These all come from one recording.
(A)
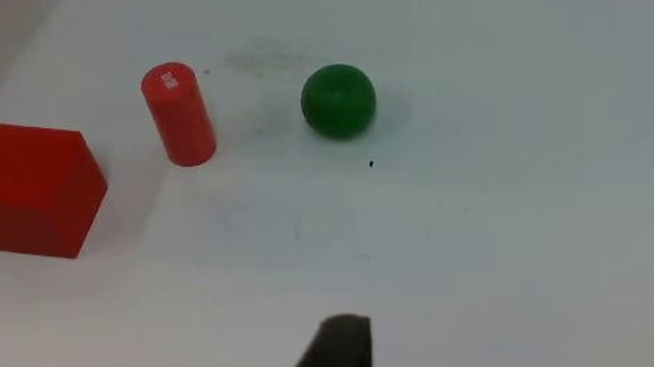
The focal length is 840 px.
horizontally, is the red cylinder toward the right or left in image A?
left
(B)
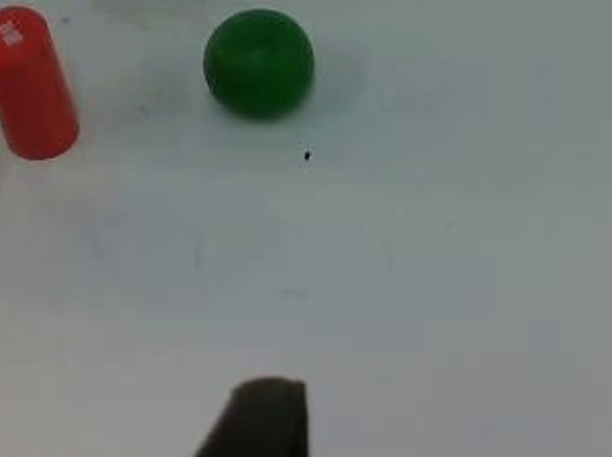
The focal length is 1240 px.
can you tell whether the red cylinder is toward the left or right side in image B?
left
